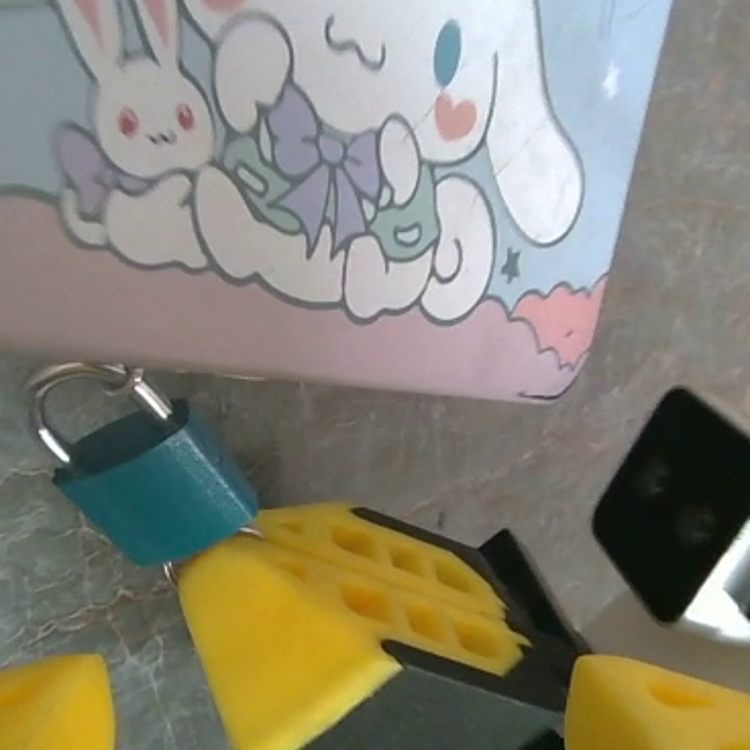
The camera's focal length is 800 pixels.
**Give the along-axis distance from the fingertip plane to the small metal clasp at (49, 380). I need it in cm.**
7.1 centimetres

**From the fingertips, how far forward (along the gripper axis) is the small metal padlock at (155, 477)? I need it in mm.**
37 millimetres

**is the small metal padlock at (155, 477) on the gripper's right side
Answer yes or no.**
no

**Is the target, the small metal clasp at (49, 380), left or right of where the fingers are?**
left

